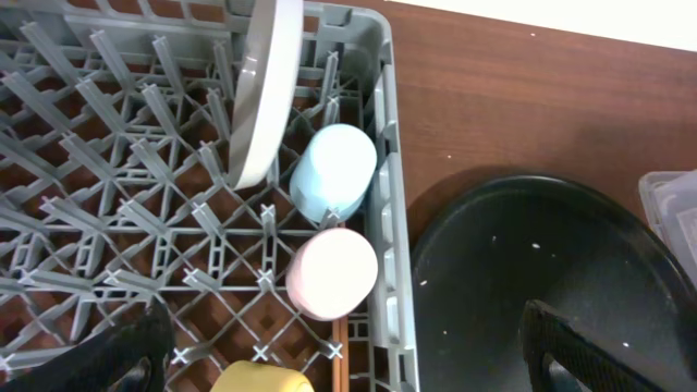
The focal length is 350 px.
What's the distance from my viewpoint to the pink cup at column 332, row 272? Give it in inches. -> 10.1 in
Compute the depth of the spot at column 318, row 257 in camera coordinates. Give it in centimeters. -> 25.8 cm
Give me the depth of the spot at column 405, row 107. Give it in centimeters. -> 45.4 cm
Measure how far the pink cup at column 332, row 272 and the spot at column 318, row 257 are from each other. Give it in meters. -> 0.015 m
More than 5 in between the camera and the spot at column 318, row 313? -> Yes
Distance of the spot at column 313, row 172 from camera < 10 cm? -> No
